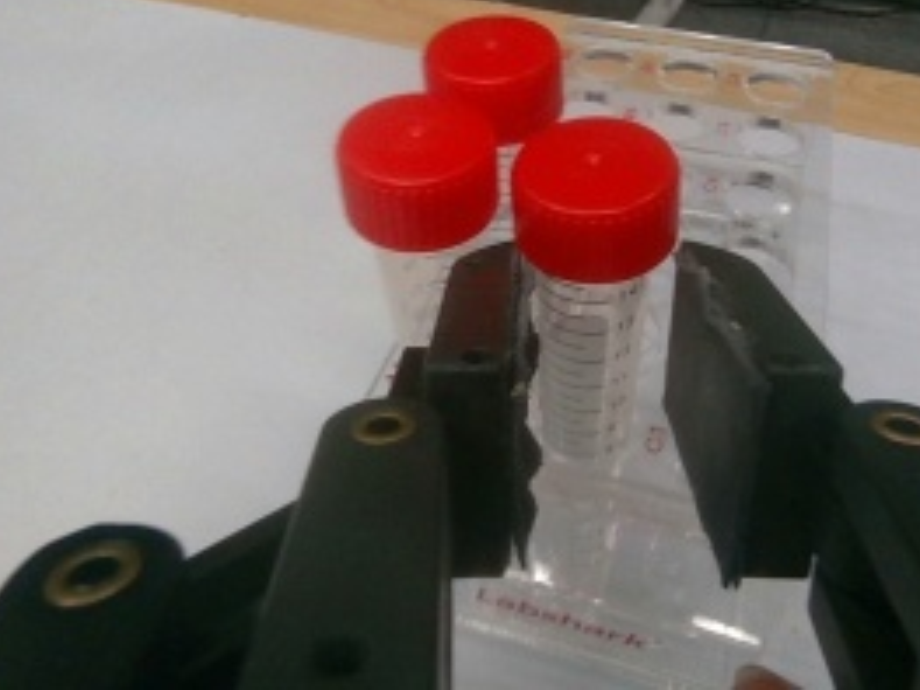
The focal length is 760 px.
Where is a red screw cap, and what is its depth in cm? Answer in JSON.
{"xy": [491, 61], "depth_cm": 10.8}
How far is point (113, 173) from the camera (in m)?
0.298
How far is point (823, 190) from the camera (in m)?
0.177
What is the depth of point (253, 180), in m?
0.294
